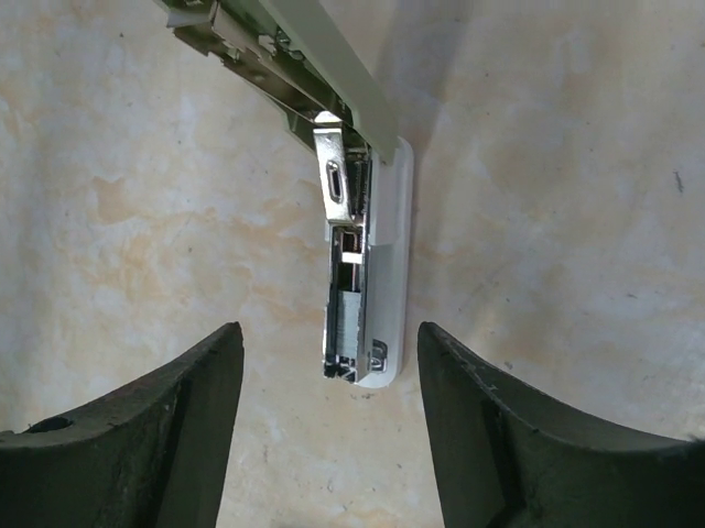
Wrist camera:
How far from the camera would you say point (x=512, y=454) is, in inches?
Roughly 2.7 in.
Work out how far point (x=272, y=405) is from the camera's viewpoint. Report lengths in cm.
Somewhere near 24.0 cm.
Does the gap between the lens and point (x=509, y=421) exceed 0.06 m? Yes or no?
Yes.
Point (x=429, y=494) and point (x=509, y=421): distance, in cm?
It comes to 15.0 cm.
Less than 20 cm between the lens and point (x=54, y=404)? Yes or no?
No.
